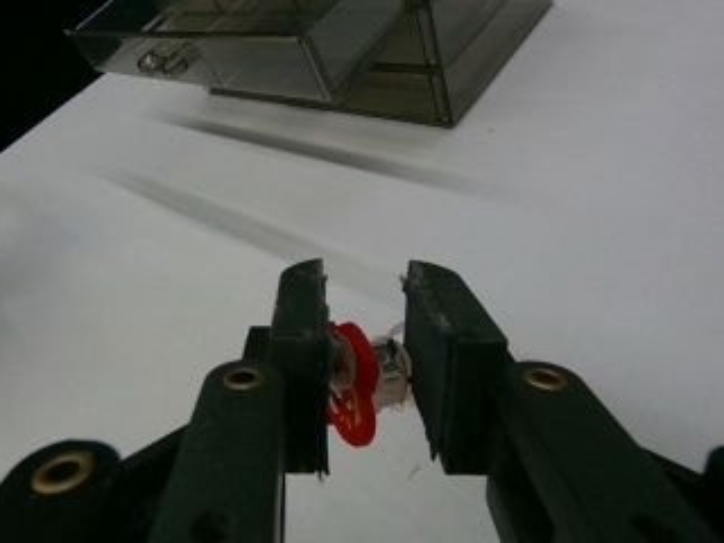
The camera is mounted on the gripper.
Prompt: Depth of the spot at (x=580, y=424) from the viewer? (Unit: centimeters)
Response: It's 6.3 cm away.

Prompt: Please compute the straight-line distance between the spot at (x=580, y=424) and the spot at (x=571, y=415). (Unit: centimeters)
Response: They're about 0.2 cm apart.

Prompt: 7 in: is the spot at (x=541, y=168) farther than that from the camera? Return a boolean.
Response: True

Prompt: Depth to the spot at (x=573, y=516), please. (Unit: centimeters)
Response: That's 5.1 cm.

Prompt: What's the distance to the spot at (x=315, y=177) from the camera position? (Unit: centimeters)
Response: Roughly 28.6 cm.

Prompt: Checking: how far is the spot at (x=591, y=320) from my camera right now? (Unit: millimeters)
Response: Roughly 183 mm.

